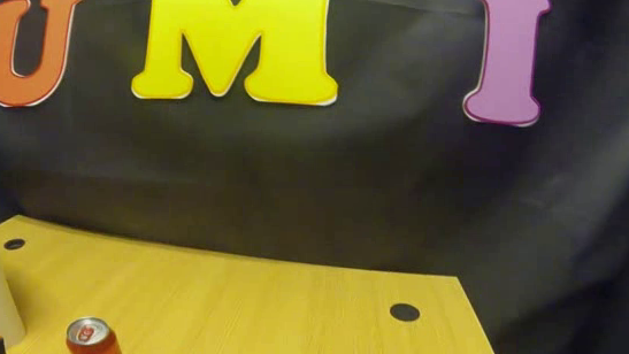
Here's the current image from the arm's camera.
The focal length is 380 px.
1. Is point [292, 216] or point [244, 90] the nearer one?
Point [244, 90]
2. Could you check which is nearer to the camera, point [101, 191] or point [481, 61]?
Point [481, 61]
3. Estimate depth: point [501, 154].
57.1 cm
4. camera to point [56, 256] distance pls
59.4 cm
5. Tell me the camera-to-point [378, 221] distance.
64.6 cm
